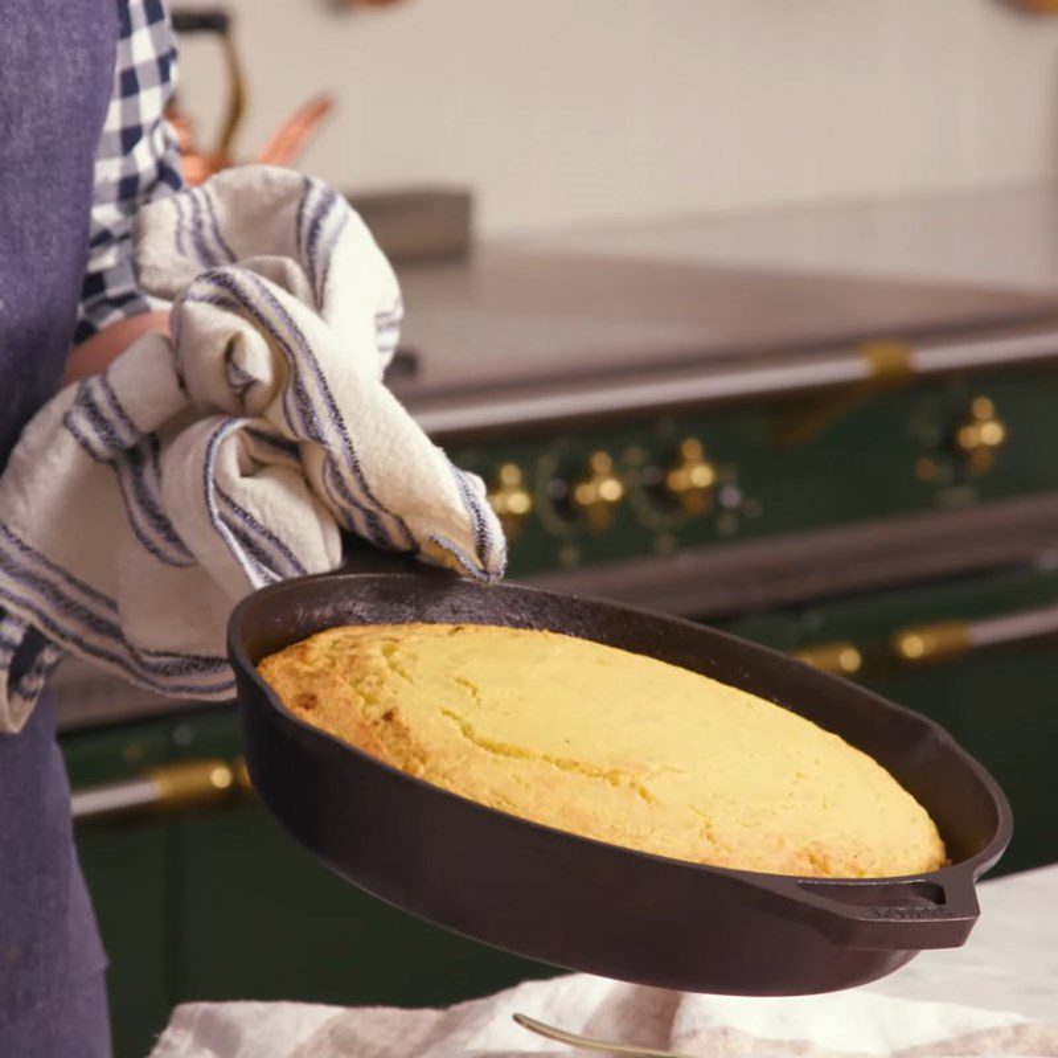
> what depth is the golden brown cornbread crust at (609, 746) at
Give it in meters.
Around 1.122 m.
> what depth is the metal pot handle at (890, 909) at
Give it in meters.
Around 1.047 m.
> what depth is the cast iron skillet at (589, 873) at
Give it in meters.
Around 1.034 m.
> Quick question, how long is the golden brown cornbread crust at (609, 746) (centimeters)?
Around 26.7 cm.
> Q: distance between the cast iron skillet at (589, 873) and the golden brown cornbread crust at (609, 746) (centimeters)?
Around 9.6 cm.
